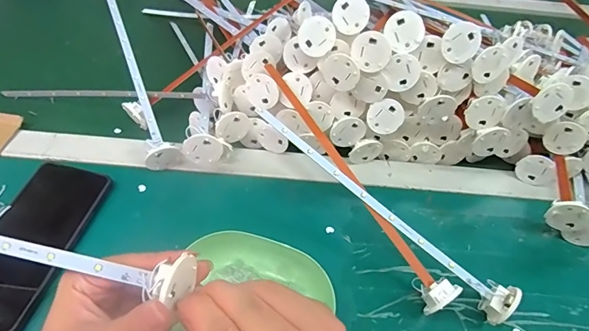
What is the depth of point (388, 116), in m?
0.427
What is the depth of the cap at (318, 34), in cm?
40.5
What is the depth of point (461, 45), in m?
0.385
